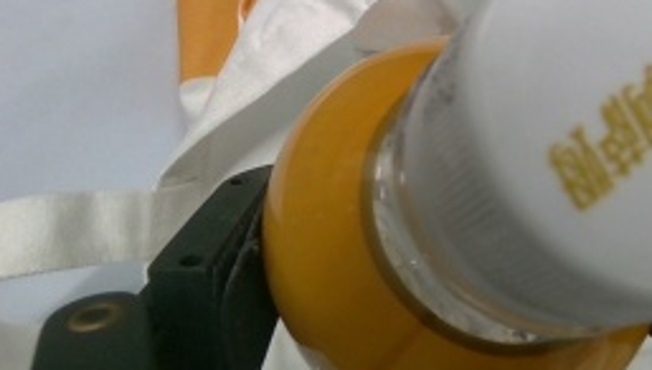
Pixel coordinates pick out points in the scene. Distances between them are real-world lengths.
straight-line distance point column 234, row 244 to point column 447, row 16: 22cm
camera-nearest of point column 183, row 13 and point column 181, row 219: point column 181, row 219
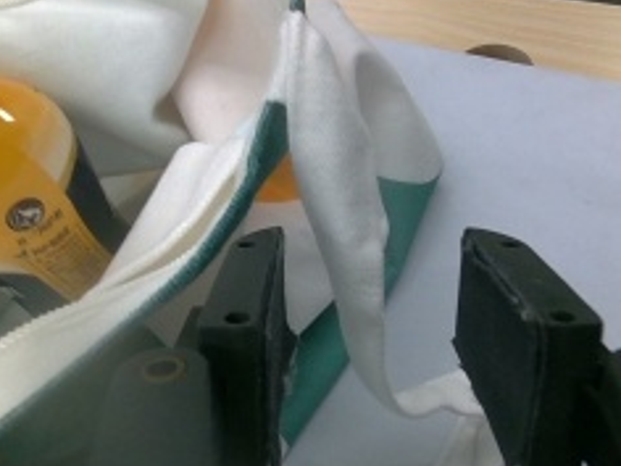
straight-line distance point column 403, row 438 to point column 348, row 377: 3cm
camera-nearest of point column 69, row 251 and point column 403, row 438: point column 69, row 251
